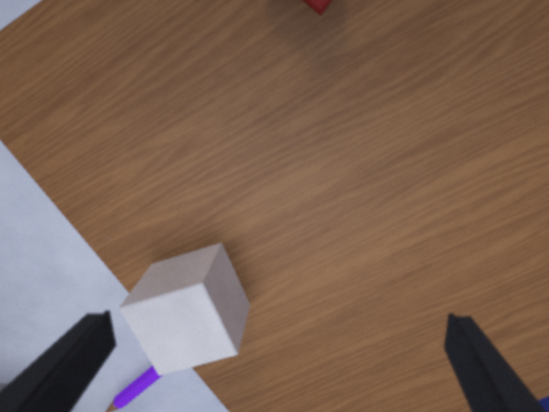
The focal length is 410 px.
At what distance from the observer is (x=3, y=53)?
0.222m

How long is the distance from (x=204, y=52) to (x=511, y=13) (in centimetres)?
15.4

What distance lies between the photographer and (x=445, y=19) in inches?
7.67

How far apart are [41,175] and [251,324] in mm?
153

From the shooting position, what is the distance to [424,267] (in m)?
0.245

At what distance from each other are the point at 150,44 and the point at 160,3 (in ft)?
0.067

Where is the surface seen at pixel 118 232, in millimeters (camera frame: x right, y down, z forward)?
(-92, 16, 254)

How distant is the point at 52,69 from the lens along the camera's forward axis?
223 millimetres

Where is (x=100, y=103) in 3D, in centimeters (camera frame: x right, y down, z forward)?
(-9.2, -5.5, 22.7)

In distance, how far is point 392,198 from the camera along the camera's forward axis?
0.231 meters

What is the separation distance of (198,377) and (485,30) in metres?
0.277

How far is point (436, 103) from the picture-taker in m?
0.209

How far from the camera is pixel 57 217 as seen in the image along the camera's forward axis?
25.5cm

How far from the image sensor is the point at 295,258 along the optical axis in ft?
0.821
